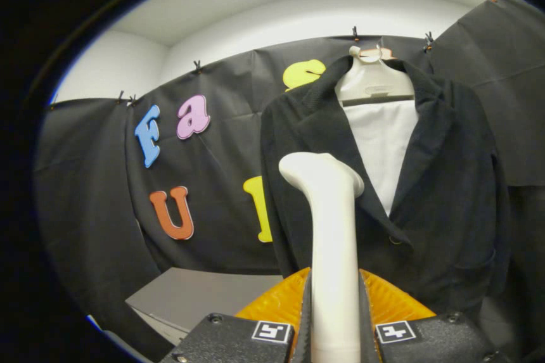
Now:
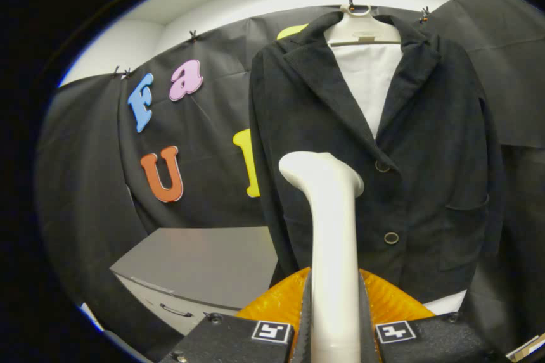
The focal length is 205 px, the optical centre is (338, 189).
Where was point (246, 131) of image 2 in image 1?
[256, 179]
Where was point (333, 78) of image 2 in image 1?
[348, 153]
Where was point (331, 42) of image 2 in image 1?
[342, 100]
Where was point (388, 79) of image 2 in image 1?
[403, 148]
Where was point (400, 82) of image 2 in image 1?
[416, 153]
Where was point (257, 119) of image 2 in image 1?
[271, 188]
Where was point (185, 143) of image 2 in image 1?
[195, 184]
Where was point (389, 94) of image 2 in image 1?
[404, 167]
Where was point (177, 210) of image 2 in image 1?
[188, 248]
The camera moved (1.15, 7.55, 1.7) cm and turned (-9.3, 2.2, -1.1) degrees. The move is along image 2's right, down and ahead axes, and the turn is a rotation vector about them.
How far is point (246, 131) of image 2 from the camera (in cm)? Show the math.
Same point in image 1: (256, 179)
Lens distortion: too large to triangulate
Estimated depth ≈ 71.3 cm
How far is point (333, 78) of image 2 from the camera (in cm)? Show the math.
Same point in image 1: (348, 153)
Lens distortion: too large to triangulate
Estimated depth ≈ 24.9 cm
